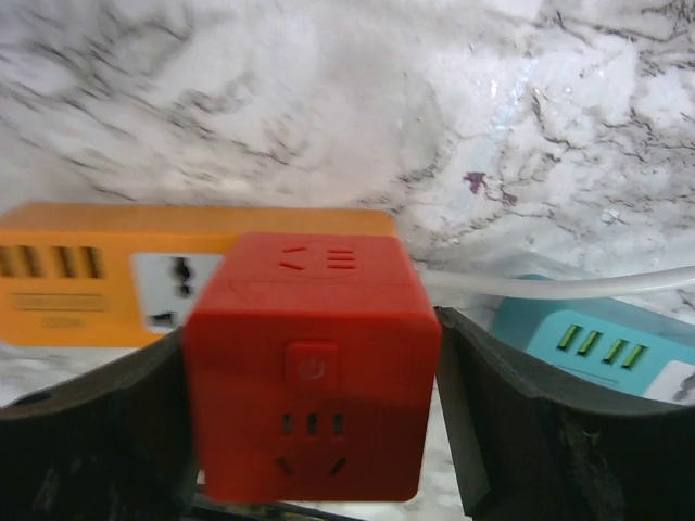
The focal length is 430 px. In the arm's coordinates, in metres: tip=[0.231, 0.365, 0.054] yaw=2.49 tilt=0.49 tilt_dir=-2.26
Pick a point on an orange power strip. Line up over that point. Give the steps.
Orange power strip: pixel (110, 276)
Spot straight below the gripper: (334, 319)
Offset right in the picture ~ -0.081 m
Offset up in the picture ~ 0.014 m
Picture right, in the arm's axes = (cos(yaw), sin(yaw)) = (cos(2.49), sin(2.49)) = (-0.795, 0.606)
Picture up, in the arm's axes = (-sin(yaw), cos(yaw)) = (-0.606, -0.795)
Move = offset right * picture right + offset up * picture up = -0.081 * (-0.795, 0.606) + 0.014 * (-0.606, -0.795) = (0.056, -0.060) m
Goal = tip + move = (0.231, 0.365) + (0.056, -0.060) = (0.287, 0.305) m
Distance to move = sqrt(0.056**2 + (-0.060)**2) = 0.082 m
Lined up to begin with (within 0.02 m)? 0.082 >= 0.02, so no
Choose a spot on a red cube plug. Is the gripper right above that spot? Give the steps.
Red cube plug: pixel (312, 330)
Spot straight below the gripper: (334, 319)
Offset right in the picture ~ -0.003 m
Offset up in the picture ~ 0.024 m, ignoring height (the point only appears below the landing spot because of the viewpoint)
Picture right, in the arm's axes = (cos(yaw), sin(yaw)) = (cos(2.49), sin(2.49)) = (-0.795, 0.606)
Picture up, in the arm's axes = (-sin(yaw), cos(yaw)) = (-0.606, -0.795)
Move = offset right * picture right + offset up * picture up = -0.003 * (-0.795, 0.606) + 0.024 * (-0.606, -0.795) = (-0.012, -0.021) m
Goal = tip + move = (0.231, 0.365) + (-0.012, -0.021) = (0.219, 0.344) m
Distance to move = sqrt((-0.012)**2 + (-0.021)**2) = 0.024 m
Lined up (within 0.02 m)? 0.024 >= 0.02, so no
